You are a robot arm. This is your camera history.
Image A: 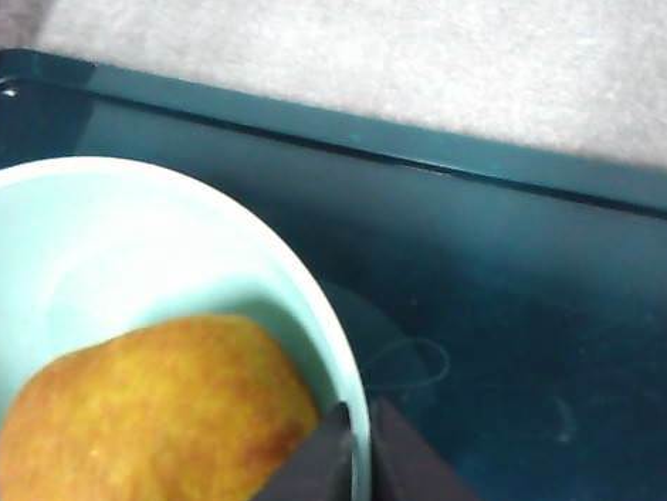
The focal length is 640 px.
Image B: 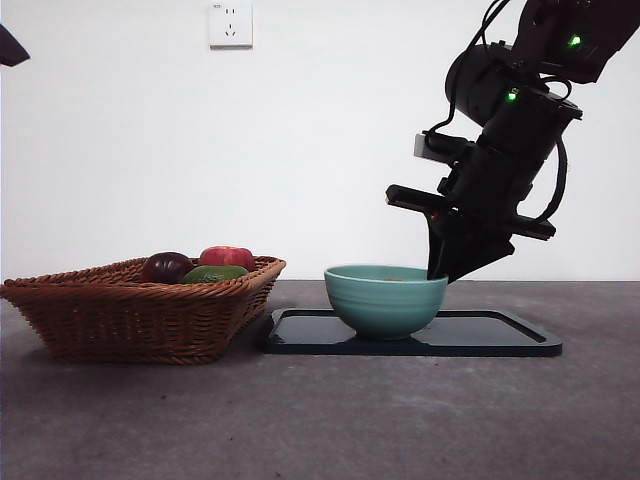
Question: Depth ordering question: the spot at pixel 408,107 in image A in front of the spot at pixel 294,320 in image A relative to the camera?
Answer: No.

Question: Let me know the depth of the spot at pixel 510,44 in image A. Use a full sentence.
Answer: From the lens, the spot at pixel 510,44 in image A is about 18.1 cm away.

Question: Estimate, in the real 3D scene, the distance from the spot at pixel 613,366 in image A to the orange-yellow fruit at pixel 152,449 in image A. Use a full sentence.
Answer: Between the spot at pixel 613,366 in image A and the orange-yellow fruit at pixel 152,449 in image A, the distance is 10.7 cm.

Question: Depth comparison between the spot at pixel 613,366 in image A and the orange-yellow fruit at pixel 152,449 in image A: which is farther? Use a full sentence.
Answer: Measured from the camera, the farther of the spot at pixel 613,366 in image A and the orange-yellow fruit at pixel 152,449 in image A is the spot at pixel 613,366 in image A.

